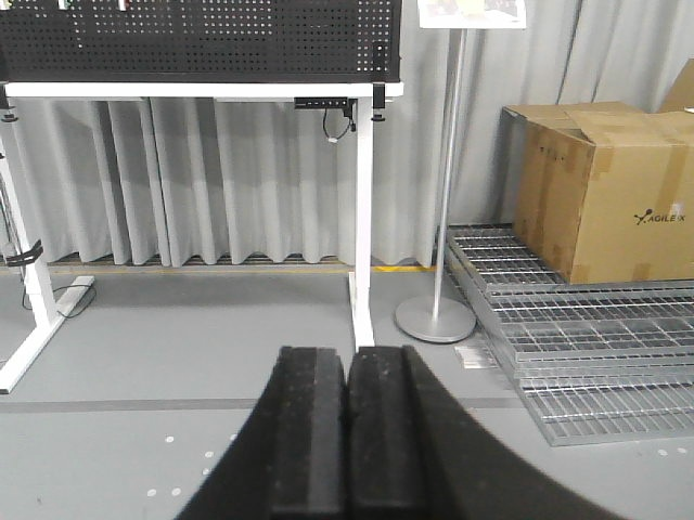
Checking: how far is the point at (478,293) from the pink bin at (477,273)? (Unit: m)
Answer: Pink bin not found
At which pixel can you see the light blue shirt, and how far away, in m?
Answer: No light blue shirt in this image
